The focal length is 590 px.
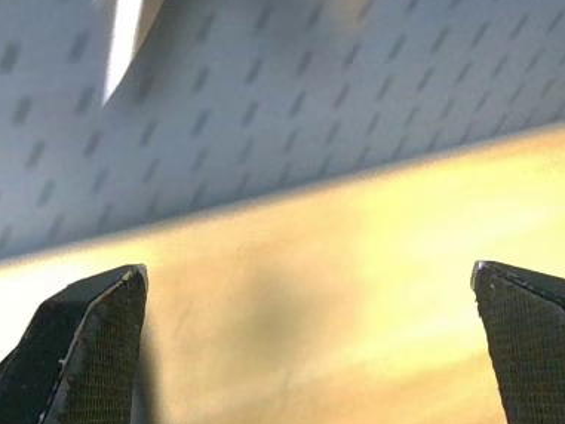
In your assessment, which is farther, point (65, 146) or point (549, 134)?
point (549, 134)

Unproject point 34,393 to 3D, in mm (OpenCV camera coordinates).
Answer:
(-28, 20, 63)

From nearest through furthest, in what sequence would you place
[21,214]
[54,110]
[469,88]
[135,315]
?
1. [135,315]
2. [54,110]
3. [21,214]
4. [469,88]

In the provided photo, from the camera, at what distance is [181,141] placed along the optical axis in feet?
0.983

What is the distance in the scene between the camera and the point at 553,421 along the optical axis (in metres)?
0.078

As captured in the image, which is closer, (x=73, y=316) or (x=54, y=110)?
(x=73, y=316)

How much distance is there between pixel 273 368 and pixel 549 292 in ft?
0.656

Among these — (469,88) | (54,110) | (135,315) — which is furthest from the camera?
(469,88)

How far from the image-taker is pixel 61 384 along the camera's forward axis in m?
0.065

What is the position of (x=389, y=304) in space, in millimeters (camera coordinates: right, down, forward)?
(54, 47, 297)

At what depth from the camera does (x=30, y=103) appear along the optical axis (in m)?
0.248

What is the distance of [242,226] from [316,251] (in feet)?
0.136

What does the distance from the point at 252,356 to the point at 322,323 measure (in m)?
0.039

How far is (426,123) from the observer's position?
360 mm

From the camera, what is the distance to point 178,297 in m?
0.284

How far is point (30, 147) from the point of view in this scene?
0.266 metres

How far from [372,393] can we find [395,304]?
0.049 m

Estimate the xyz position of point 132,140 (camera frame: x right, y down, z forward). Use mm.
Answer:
(-74, -35, 287)

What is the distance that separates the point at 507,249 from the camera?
12.90 inches

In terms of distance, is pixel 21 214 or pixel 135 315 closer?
pixel 135 315

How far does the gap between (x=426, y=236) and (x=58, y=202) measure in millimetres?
197

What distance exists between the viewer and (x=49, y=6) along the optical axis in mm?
216

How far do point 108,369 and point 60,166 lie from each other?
0.222 meters
